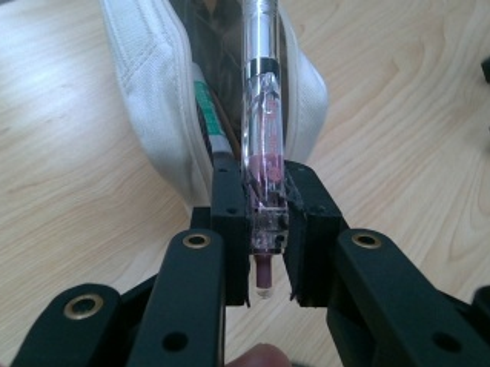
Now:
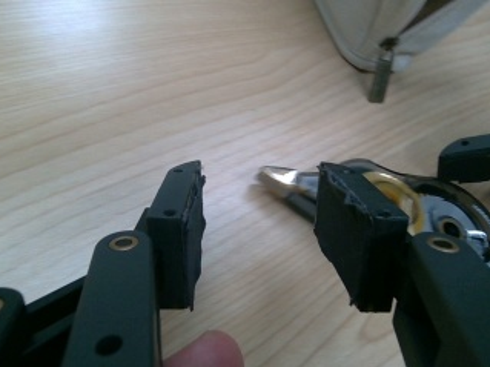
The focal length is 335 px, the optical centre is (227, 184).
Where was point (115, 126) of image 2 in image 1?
out of view
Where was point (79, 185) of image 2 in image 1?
out of view
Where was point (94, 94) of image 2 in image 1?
out of view
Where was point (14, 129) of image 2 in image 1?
out of view
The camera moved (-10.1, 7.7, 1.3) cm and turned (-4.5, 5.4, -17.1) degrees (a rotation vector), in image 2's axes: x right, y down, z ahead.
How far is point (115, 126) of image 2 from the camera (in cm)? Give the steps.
Match in image 1: out of view, so can't triangulate
Estimated depth ≈ 13.0 cm
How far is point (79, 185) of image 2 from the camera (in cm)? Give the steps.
Match in image 1: out of view, so can't triangulate
Estimated depth ≈ 11.5 cm
